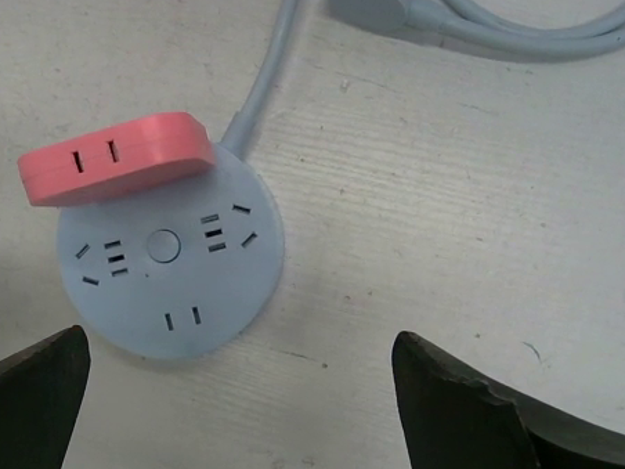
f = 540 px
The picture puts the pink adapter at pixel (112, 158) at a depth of 0.179 m.
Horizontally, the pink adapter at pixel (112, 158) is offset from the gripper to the left.
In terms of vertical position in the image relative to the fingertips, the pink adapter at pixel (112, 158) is further up.
